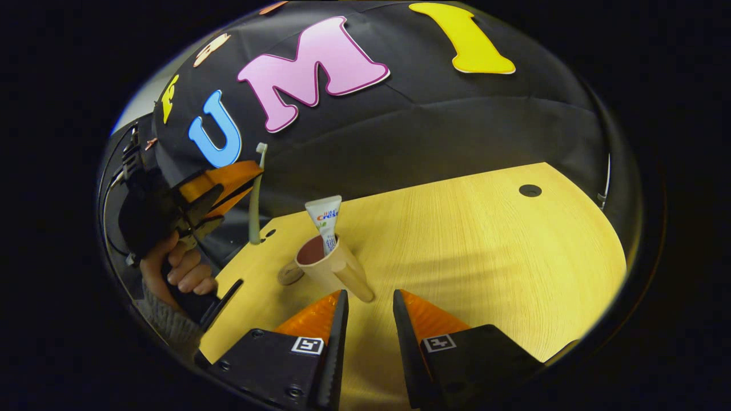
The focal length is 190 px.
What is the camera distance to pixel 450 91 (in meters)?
0.28

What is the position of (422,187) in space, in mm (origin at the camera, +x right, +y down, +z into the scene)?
(151, -71, 477)

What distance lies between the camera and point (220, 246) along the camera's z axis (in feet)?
2.61

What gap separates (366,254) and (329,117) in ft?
1.16

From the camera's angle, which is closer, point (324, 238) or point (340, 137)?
point (324, 238)

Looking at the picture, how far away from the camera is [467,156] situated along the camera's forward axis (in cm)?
38.6

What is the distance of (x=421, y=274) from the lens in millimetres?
242

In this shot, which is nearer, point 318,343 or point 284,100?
point 318,343

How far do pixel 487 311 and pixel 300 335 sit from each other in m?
0.19

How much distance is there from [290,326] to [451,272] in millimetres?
214

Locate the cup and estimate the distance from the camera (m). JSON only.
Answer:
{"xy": [319, 268], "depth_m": 0.225}

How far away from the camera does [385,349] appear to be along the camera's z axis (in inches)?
6.11

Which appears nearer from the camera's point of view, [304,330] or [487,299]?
[304,330]

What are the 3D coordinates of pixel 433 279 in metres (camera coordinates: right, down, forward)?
(0.092, 0.108, 0.224)

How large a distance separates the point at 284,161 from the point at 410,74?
43.4cm

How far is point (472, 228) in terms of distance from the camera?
0.900ft

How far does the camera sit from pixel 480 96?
26.3 centimetres

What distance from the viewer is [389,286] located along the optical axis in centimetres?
24.6
